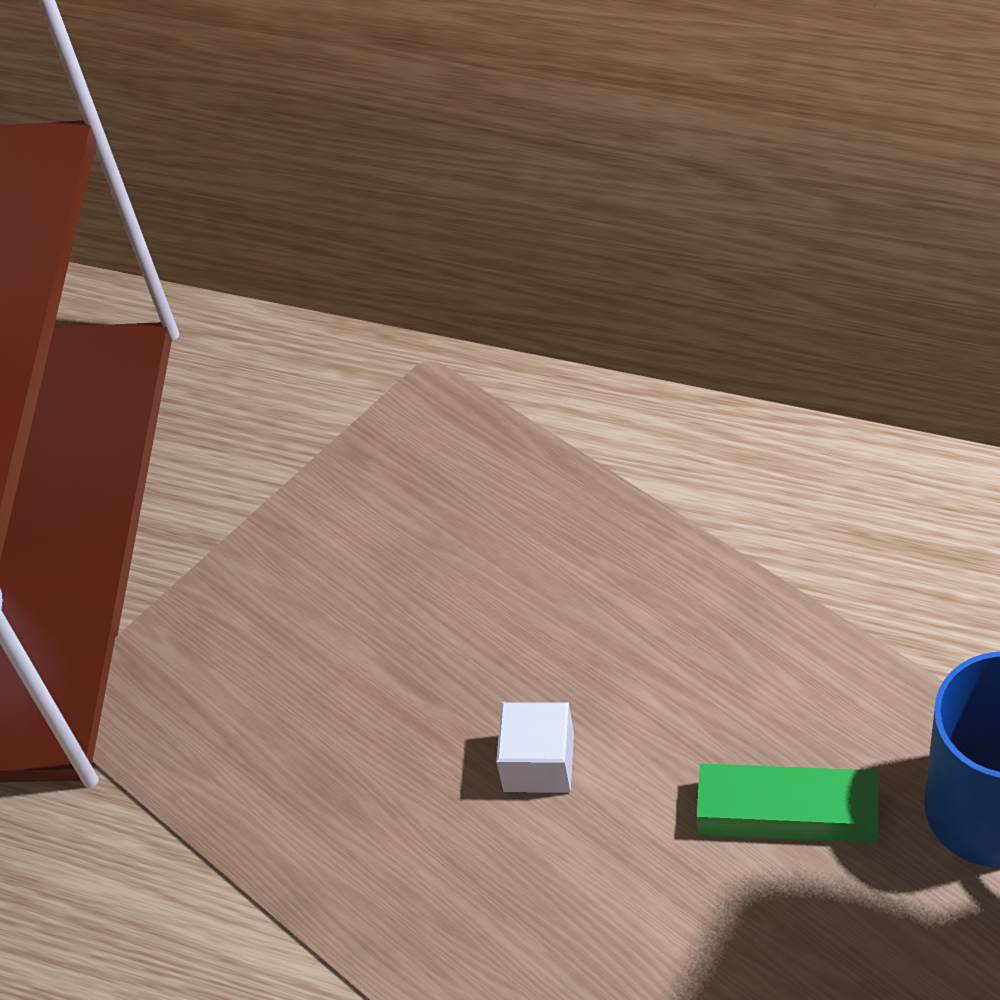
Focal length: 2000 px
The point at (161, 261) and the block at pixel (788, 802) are 0.829 meters apart.
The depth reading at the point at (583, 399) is 1.290 meters.
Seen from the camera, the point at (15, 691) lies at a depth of 1.191 meters.
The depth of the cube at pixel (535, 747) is 1.096 meters.
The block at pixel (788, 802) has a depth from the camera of 1.077 meters.
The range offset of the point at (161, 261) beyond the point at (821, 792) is 0.601 meters.
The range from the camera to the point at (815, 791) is 1.079 meters.
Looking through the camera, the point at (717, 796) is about 1.084 meters away.
